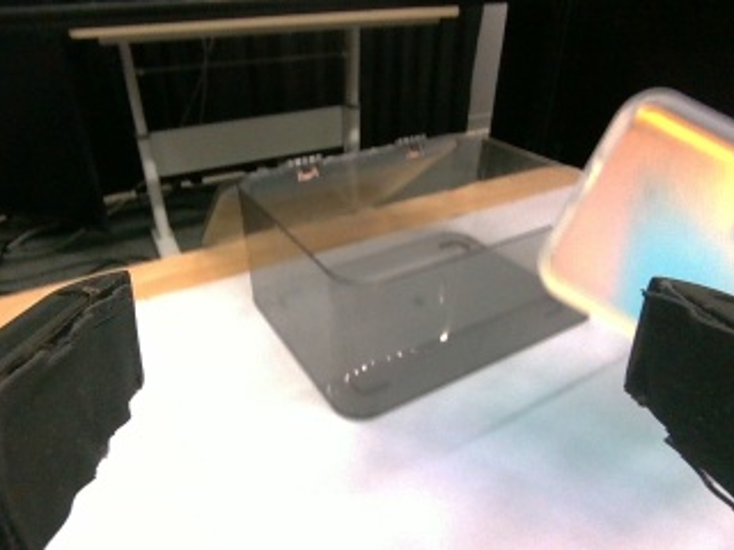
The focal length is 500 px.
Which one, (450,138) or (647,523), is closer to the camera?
(647,523)

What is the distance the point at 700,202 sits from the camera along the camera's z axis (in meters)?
0.17

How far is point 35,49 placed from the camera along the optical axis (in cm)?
129.5

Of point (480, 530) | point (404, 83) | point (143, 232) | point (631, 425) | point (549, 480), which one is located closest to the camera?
point (480, 530)

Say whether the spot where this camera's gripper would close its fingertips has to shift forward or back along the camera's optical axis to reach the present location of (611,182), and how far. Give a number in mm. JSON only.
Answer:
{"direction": "forward", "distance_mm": 63}

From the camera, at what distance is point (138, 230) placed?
6.191 feet

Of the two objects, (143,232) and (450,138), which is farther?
(143,232)

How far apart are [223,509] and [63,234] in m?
1.96

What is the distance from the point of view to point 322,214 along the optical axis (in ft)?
1.39

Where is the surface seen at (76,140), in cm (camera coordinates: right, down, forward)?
(-86.1, -39.8, 142.0)

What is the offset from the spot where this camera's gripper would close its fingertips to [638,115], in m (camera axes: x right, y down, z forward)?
(0.088, -0.061, 0.058)

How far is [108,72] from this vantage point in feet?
4.88

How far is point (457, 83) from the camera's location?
236.2cm

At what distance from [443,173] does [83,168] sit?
4.563 ft

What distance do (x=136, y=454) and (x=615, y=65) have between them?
4.562 feet

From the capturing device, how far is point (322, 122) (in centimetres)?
189.2

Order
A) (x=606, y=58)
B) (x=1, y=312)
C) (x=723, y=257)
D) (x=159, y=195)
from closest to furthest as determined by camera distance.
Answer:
1. (x=723, y=257)
2. (x=1, y=312)
3. (x=606, y=58)
4. (x=159, y=195)

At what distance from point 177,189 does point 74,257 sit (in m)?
0.60

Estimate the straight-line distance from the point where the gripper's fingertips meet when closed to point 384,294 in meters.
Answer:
0.14

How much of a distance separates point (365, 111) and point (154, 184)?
3.278ft

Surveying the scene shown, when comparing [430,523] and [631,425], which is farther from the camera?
[631,425]

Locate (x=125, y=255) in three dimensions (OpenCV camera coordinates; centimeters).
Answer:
(-86.6, -7.0, 172.7)

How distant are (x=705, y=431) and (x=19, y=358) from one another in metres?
0.10

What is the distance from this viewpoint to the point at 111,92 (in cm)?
151.5

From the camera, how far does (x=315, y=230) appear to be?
0.43 m

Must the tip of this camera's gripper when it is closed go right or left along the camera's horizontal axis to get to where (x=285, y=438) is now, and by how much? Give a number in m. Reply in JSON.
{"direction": "left", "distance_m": 0.050}

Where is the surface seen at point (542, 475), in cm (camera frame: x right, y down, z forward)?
(9.3, 10.7, 27.0)
